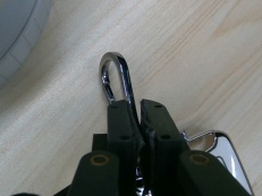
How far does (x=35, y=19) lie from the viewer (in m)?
0.112

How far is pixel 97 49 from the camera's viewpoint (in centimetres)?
12.6

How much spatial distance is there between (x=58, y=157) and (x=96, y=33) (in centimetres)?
6.6

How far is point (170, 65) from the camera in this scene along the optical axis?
133mm

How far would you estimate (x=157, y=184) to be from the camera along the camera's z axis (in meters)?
0.078

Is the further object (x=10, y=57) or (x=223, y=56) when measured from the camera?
(x=223, y=56)

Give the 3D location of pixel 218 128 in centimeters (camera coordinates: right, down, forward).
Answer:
(4.7, 1.7, 13.7)

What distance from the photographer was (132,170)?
0.254 ft

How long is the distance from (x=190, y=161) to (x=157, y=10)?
0.091 metres

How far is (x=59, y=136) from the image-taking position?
4.65 inches

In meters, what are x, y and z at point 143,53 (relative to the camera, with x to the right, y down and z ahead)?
(0.006, -0.023, 0.131)

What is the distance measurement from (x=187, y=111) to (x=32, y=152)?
0.268 feet

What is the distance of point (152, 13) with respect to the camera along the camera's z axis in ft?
0.439

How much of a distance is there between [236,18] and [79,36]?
0.291 feet

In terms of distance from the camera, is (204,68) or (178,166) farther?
(204,68)

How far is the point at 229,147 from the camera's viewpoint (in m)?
0.113

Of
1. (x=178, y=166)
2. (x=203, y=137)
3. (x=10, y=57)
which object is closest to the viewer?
(x=178, y=166)
